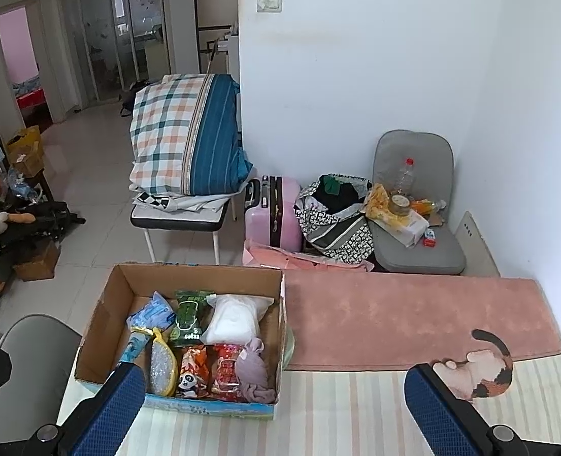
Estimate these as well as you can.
Of pixel (273,241) and pixel (424,333), which is a longer way from the camera?
a: pixel (424,333) b: pixel (273,241)
b
Which sits closer to the camera, pixel (497,446) or pixel (278,344), in this frame?
a: pixel (278,344) b: pixel (497,446)
b
Tell me the distance from the camera to pixel (490,224).
a: 39 inches b: 19 inches
a
If I'm looking through this camera, how far away is pixel (16,383)?
a: 31 inches b: 15 inches c: 68 inches d: 148 inches
b
pixel (434,329) further than 17 inches from cam
a: Yes b: No
a
